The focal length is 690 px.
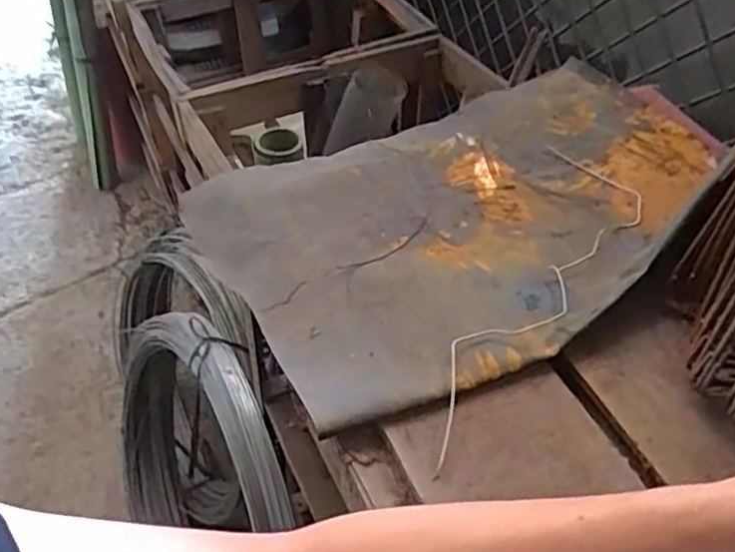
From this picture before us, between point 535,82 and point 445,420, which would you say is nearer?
point 445,420

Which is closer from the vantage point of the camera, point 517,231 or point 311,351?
point 311,351

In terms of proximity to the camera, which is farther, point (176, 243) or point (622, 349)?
point (176, 243)

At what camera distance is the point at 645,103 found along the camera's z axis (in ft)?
2.913

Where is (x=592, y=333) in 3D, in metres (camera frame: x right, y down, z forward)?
(0.199, 0.051, 0.616)

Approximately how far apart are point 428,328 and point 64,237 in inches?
78.70

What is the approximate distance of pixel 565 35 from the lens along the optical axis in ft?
4.299

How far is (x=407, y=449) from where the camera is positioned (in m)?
0.537

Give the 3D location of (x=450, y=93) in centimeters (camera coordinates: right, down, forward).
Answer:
(18.3, -40.4, 151.0)

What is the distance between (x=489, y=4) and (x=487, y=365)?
1140mm

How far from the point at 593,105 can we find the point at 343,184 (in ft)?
1.219

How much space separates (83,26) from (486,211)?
7.084 ft

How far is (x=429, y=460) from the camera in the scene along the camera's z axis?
53.4 cm

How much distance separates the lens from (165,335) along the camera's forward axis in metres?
1.215

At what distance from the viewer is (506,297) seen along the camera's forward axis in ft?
2.171

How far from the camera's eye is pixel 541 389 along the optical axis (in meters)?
0.584

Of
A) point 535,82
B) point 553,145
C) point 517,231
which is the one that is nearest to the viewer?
point 517,231

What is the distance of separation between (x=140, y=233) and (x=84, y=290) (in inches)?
12.12

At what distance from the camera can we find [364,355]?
59.0 centimetres

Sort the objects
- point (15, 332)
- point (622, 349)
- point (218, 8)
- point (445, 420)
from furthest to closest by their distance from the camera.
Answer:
point (15, 332) → point (218, 8) → point (622, 349) → point (445, 420)

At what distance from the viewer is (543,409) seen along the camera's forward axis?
1.882ft

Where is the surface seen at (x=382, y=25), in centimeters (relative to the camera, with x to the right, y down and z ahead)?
(4.0, -68.0, 184.1)

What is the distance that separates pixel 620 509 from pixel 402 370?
278mm
